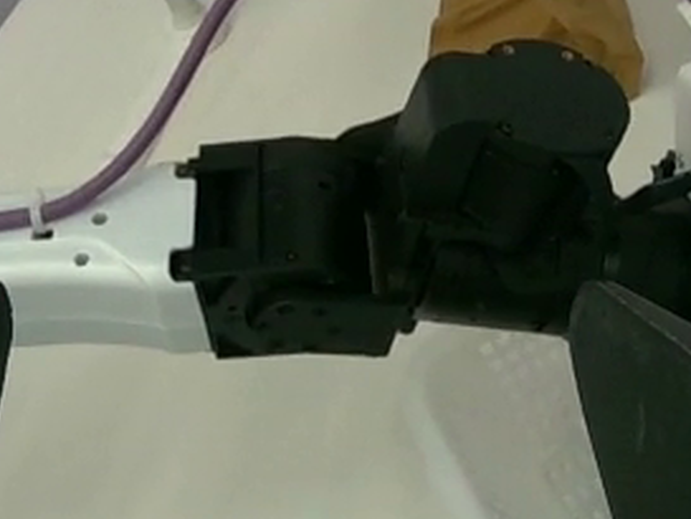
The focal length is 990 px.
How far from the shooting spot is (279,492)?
63.4cm

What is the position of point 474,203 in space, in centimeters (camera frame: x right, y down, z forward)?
(4.4, -2.0, 34.5)

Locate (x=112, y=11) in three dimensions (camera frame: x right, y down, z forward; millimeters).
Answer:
(-249, -265, 1030)

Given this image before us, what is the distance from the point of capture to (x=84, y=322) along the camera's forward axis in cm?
37.4

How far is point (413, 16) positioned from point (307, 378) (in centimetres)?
34.7

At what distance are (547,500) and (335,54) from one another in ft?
1.464

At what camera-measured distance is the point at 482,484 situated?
0.496 m

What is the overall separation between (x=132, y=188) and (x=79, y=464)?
15.21 inches

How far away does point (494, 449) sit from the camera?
1.783 feet

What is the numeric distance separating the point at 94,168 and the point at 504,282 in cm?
59.6

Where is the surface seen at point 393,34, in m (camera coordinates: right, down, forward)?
(0.041, -0.194, 0.842)

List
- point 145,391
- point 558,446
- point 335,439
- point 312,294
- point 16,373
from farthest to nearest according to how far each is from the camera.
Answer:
point 16,373, point 145,391, point 335,439, point 558,446, point 312,294

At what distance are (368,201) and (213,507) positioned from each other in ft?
1.105

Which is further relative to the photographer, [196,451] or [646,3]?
[646,3]

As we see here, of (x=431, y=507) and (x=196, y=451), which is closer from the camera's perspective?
(x=431, y=507)

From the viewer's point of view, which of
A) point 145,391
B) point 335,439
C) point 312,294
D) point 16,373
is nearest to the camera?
point 312,294

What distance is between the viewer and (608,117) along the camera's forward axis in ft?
1.107

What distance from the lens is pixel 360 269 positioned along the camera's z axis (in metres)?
0.368

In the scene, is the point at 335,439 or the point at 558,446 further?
the point at 335,439

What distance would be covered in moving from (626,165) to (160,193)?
0.405 meters

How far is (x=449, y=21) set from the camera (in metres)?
0.816

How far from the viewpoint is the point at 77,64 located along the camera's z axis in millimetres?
996

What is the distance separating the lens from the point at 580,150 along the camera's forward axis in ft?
1.075
